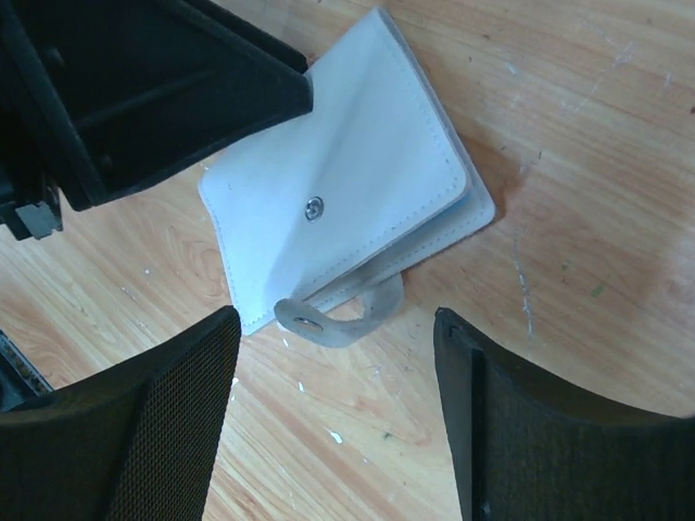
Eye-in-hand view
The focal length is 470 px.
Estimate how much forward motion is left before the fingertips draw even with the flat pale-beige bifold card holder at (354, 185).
Around 3.6 centimeters.

